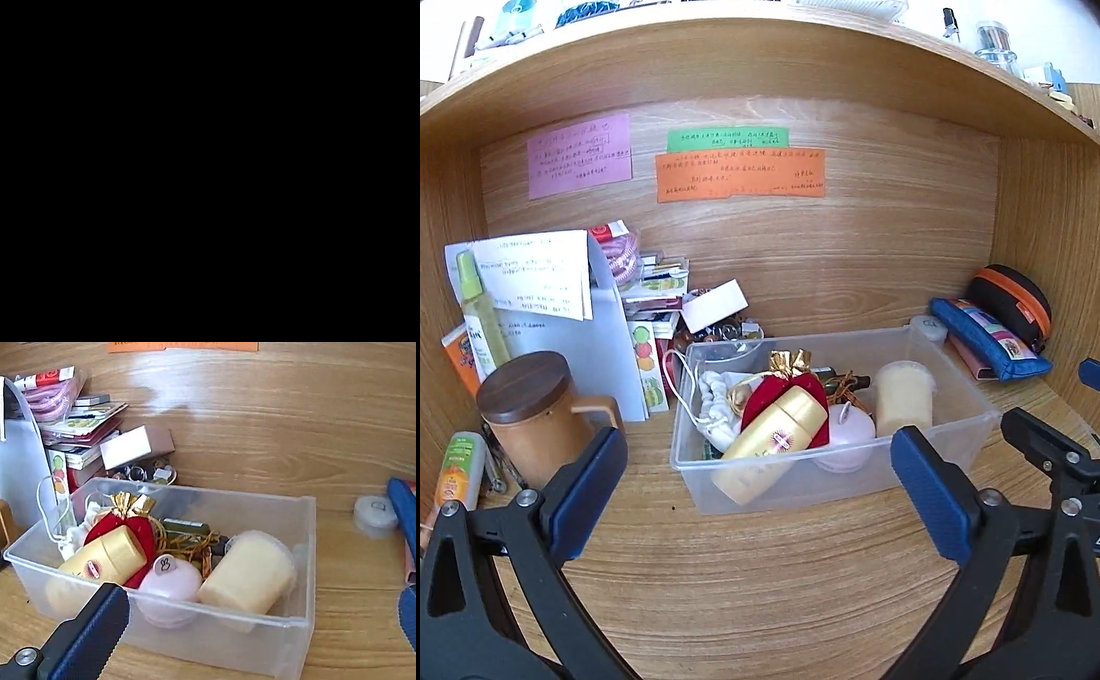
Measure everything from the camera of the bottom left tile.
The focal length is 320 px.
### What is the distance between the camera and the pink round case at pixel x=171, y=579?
267 millimeters

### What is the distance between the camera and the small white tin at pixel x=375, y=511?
372 millimeters

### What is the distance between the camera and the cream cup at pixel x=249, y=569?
249 millimeters

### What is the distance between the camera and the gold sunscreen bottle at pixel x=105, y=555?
265 millimeters

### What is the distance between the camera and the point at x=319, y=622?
267 millimeters

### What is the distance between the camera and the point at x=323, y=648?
242 millimeters

